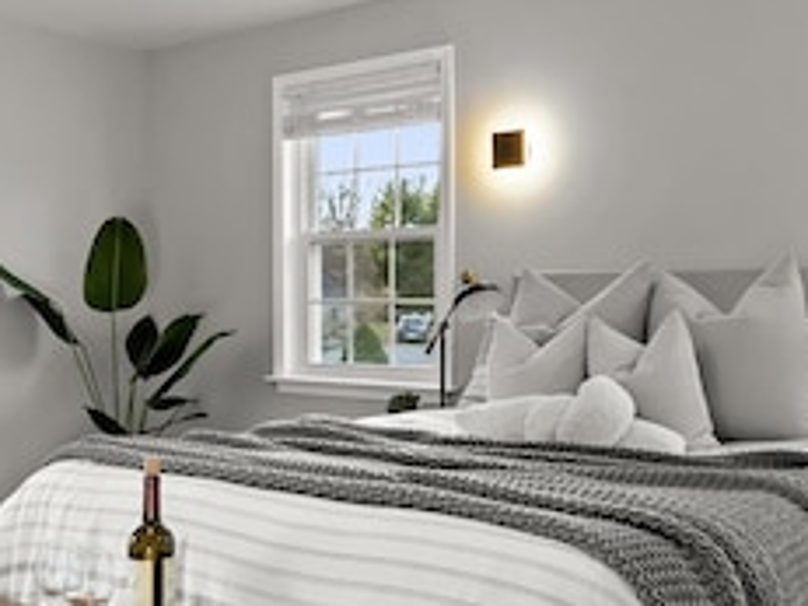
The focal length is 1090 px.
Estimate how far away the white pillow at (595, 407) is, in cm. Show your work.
Opposite edges: (557, 420), (635, 420)
Actual span ≈ 19.2 cm
Span in pixels = 635 - 557 = 78 px
Depth = focal length * actual span / span in pixels = 1090 * 19.2 / 78 = 268.3 cm
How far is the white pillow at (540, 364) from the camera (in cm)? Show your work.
Opposite edges: (486, 360), (584, 360)
Actual span ≈ 28.8 cm
Span in pixels = 584 - 486 = 98 px
Depth = focal length * actual span / span in pixels = 1090 * 28.8 / 98 = 320.3 cm
